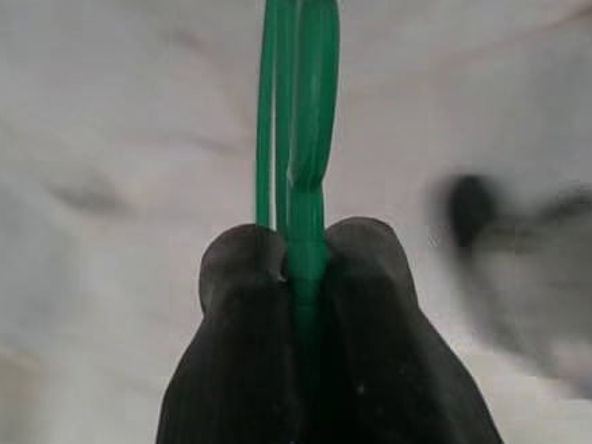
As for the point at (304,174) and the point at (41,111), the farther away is the point at (41,111).
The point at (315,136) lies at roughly 78 mm from the camera.
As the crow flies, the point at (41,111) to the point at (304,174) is 780 mm.
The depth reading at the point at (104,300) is 731 mm.
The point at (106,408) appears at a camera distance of 739 mm.
